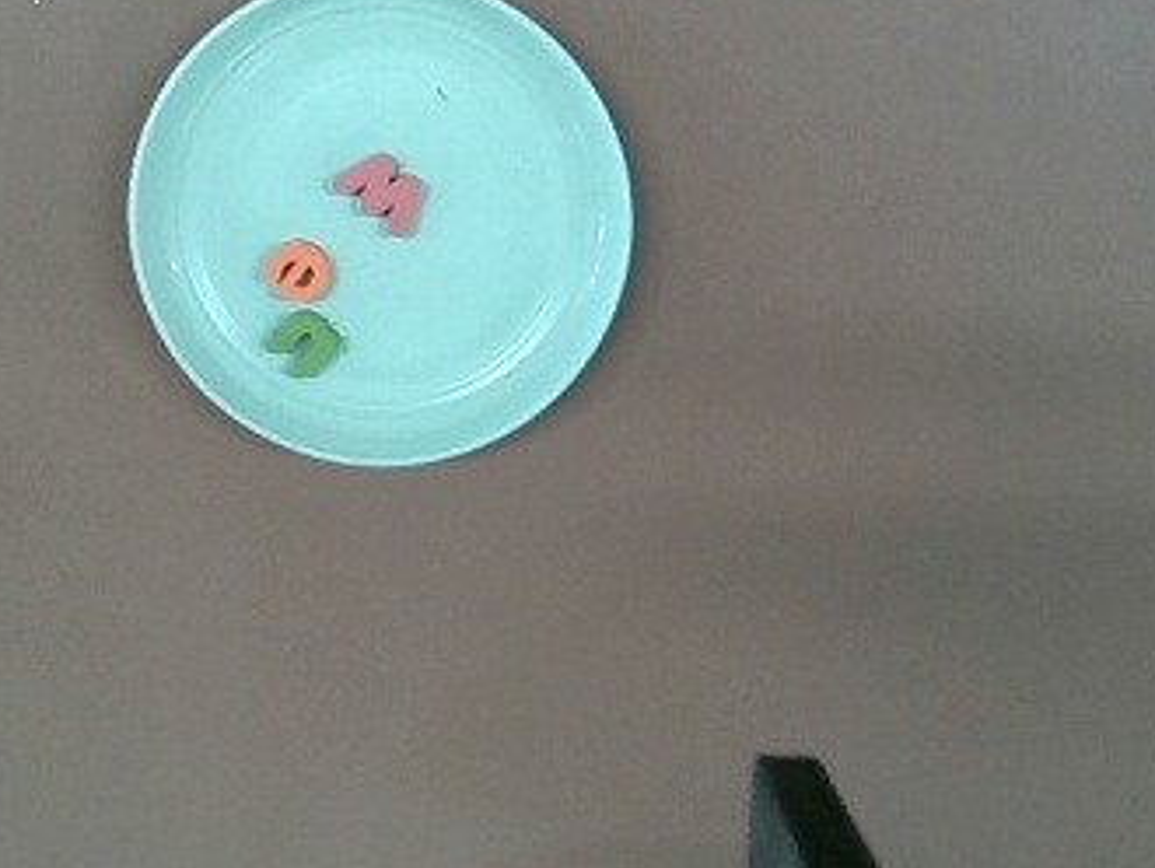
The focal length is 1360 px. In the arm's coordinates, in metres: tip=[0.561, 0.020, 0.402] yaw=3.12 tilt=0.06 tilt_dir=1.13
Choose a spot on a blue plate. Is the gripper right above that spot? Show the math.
Blue plate: at (467, 320)
Where the gripper would land: (446, 268)
Error right in the image ≈ 0.008 m
Error up in the image ≈ -0.022 m
Image right, in the arm's axes = (cos(yaw), sin(yaw)) = (cos(3.12), sin(3.12)) = (-1.000, 0.022)
Image up, in the arm's axes = (-sin(yaw), cos(yaw)) = (-0.022, -1.000)
Move = error right × image right + error up × image up = 0.008 × (-1.000, 0.022) + (-0.022) × (-0.022, -1.000) = (-0.008, 0.022) m
New position = tip + move = (0.561, 0.020) + (-0.008, 0.022) = (0.553, 0.042) m
Distance to move = √((-0.008)² + 0.022²) = 0.023 m
Lined up (within 0.02 m)? 0.023 ≥ 0.02, so no
